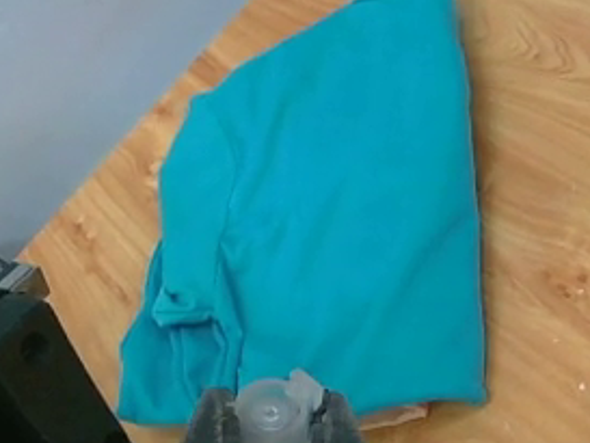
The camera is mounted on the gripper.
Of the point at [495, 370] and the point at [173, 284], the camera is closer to the point at [495, 370].
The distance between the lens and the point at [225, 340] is 50 cm.
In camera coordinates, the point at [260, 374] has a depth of 47 cm.
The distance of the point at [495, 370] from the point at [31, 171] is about 49 cm.
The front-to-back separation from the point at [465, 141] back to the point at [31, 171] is 27 cm.
